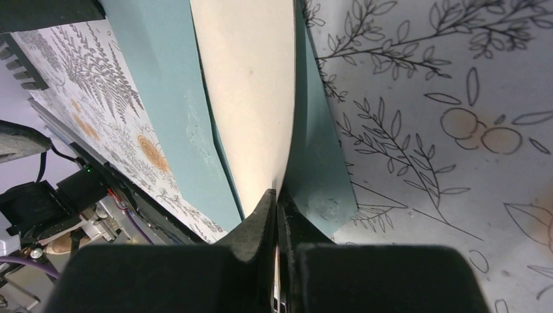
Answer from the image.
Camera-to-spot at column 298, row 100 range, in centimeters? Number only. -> 10.8
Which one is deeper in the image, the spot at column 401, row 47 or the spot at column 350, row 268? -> spot at column 401, row 47
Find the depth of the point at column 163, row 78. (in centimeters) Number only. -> 16.5
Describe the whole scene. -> A black gripper reaches over a surface covered with a pale cloth or sheet printed with leafy branches and other plant drawings. Beneath its tips are flat blue-green pieces with a cream-colored piece between them, which look like paper or card. On the left, past the edge of the surface, there are cables and dark equipment.
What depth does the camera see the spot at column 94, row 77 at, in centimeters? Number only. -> 24.6
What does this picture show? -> A black gripper is at a flat cream and blue-green item that lies on a pale surface with a printed plant pattern.
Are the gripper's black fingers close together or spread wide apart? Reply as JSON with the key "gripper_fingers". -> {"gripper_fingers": "close together"}
